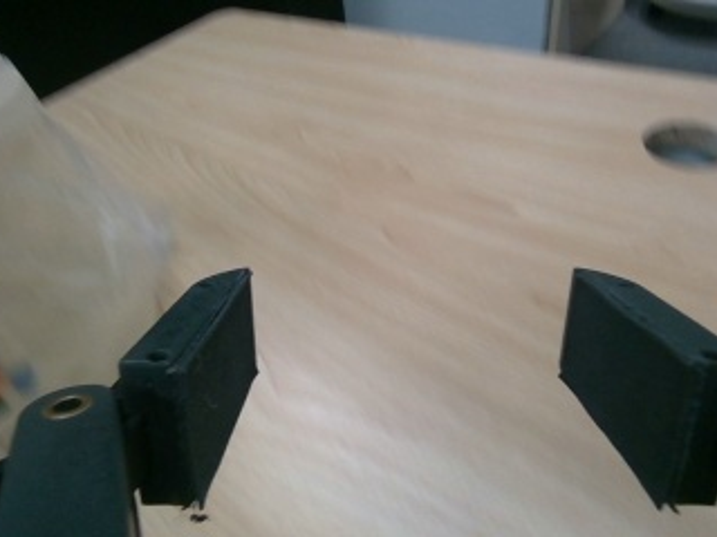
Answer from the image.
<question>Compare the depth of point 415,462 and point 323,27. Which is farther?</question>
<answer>Point 323,27.</answer>
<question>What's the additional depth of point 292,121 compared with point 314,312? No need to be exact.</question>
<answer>0.14 metres.</answer>
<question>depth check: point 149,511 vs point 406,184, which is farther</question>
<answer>Point 406,184.</answer>
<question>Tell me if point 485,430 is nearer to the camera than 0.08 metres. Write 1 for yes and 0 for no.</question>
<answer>0</answer>
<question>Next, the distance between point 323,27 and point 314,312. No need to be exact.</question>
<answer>0.39 metres.</answer>
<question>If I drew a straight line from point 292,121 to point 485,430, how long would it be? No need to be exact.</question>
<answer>0.29 metres.</answer>
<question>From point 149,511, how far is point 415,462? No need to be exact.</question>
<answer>0.11 metres.</answer>
